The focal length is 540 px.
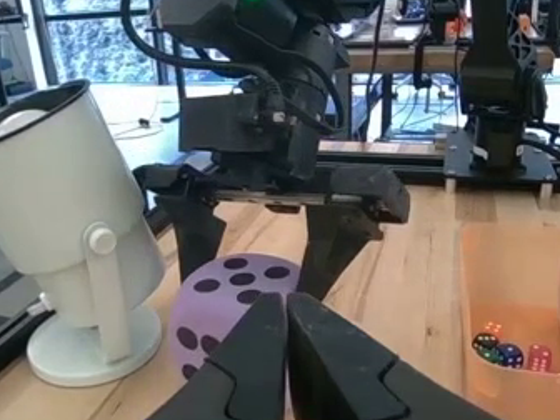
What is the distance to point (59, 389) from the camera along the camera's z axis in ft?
1.221

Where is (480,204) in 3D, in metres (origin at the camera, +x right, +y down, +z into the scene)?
(0.233, -0.007, 0.649)

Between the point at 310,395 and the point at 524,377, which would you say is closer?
the point at 310,395

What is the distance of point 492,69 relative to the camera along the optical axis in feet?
2.062

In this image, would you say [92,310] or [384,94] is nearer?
[92,310]

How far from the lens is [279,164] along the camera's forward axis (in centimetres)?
33.7

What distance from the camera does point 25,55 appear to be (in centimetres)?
483.1

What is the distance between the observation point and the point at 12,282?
221.5cm

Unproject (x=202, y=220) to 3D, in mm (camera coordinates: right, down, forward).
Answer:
(-56, 8, 382)

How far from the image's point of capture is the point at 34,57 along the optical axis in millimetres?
4943

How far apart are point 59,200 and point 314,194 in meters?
0.158

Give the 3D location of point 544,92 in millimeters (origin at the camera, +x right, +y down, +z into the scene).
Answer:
(308, -138, 656)

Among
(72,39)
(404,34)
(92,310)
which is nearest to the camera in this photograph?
(92,310)

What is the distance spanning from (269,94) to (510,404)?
0.211 metres

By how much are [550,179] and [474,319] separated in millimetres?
300

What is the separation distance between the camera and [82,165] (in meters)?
0.330

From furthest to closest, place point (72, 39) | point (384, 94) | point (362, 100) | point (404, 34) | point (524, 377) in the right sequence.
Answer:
point (72, 39)
point (384, 94)
point (362, 100)
point (404, 34)
point (524, 377)

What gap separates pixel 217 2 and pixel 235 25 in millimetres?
19

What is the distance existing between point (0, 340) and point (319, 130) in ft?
0.952

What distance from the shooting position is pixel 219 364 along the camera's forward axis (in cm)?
7.3

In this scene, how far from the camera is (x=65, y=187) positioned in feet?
1.067

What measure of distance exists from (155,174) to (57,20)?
537.1 cm

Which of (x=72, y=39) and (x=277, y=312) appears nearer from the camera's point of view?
(x=277, y=312)
